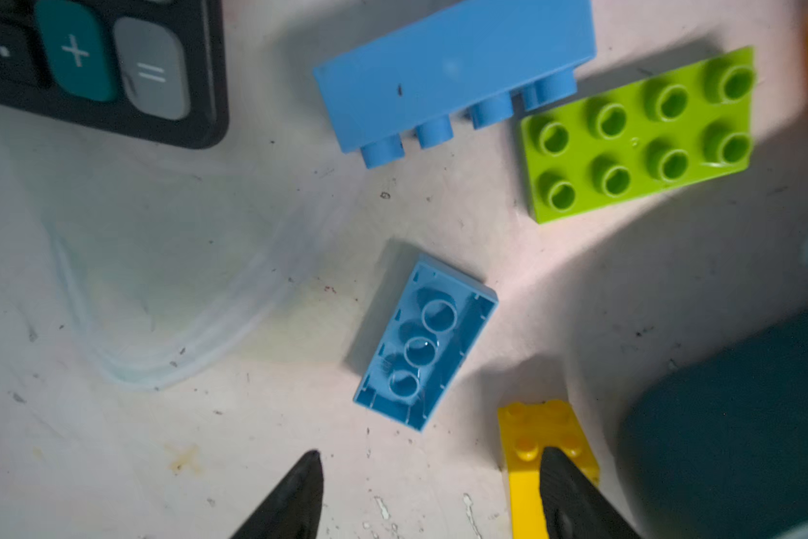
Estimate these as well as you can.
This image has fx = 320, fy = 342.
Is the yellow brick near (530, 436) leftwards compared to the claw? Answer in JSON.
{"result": false}
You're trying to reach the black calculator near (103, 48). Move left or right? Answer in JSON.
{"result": "left"}
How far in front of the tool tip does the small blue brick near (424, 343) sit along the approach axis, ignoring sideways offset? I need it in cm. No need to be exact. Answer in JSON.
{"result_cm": 4}
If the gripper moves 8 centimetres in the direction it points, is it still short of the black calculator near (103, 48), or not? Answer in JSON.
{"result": false}
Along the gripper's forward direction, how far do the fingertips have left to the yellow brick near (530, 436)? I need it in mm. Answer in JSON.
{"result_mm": 25}
